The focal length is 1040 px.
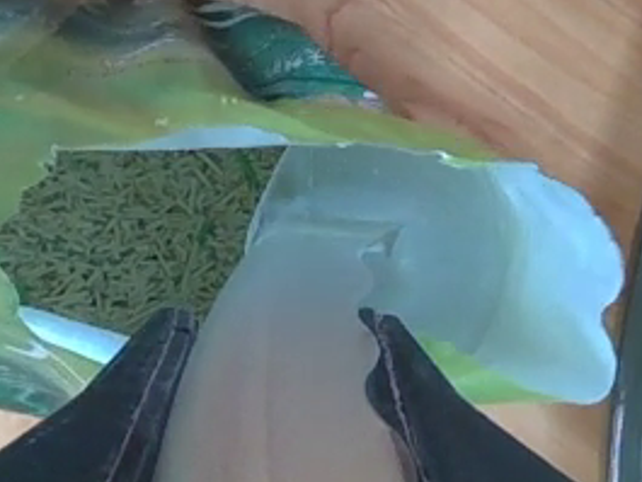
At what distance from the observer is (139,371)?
11.7 cm

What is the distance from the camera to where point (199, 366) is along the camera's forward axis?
4.72 inches

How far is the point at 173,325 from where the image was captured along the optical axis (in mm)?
138

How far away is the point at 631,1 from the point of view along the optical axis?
0.389 metres

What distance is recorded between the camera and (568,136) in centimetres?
39.3

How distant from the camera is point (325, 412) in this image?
0.106 metres

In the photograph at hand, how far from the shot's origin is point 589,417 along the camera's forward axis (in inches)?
15.53

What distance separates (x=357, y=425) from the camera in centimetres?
10.3

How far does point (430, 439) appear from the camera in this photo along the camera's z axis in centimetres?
9.7
